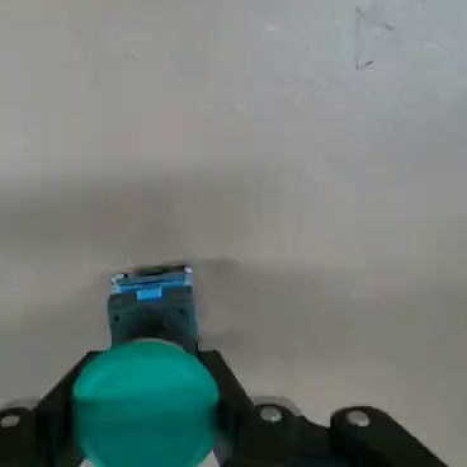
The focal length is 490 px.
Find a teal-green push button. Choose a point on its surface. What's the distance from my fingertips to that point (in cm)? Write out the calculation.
Where the fingertips would meet: at (157, 367), depth ≈ 15.6 cm
Teal-green push button: at (145, 399), depth ≈ 12.3 cm
Forward = object depth - fingertip depth = 12.3 - 15.6 = -3.3 cm
Right of the fingertips ≈ -0.1 cm
Down from the fingertips ≈ -0.3 cm
Distance = √(forward² + right² + down²) = √((-3.3)² + (-0.1)² + (-0.3)²) = 3.3 cm
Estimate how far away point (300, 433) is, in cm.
10.1
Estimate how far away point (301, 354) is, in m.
0.202
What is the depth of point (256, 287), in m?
0.199
